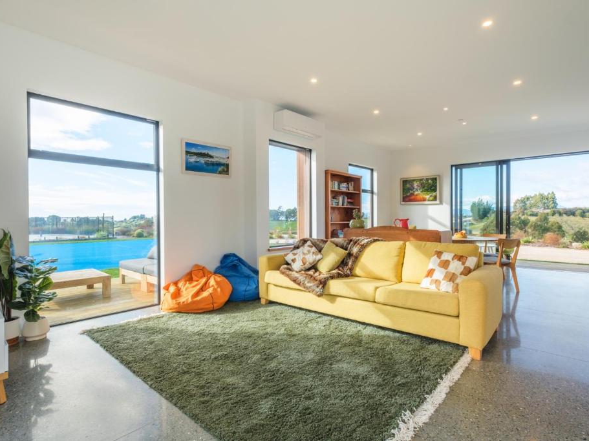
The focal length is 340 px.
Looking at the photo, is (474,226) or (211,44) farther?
(474,226)

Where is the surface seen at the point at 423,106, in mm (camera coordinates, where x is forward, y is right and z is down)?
(5399, 2079, -1836)

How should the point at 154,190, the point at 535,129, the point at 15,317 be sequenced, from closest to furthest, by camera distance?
the point at 15,317
the point at 154,190
the point at 535,129

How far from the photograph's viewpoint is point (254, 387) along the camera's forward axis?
86.3 inches

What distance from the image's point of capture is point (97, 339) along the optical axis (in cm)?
310

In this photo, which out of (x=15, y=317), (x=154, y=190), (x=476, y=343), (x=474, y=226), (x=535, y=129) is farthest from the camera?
(x=474, y=226)

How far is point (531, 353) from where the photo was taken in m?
2.70

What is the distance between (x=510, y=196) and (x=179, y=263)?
22.9 feet

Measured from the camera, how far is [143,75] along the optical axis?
4223 mm

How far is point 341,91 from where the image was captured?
4797 mm

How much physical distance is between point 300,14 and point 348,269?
2.65 metres

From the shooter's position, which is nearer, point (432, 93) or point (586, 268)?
point (432, 93)

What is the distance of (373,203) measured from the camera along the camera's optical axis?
27.5 feet

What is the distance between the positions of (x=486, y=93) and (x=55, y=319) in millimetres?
6123

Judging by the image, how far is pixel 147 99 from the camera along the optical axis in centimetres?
426

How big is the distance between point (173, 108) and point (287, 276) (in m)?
2.68

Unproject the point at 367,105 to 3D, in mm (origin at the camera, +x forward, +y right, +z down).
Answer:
(5375, 1173, -1841)

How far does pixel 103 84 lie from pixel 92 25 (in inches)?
30.2

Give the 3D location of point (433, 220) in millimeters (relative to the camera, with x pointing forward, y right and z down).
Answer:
(8346, 3475, -1)

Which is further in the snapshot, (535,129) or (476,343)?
(535,129)

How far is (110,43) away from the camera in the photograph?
3552 millimetres

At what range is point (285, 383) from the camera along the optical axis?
2239 millimetres

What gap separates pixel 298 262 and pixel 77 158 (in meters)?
2.75
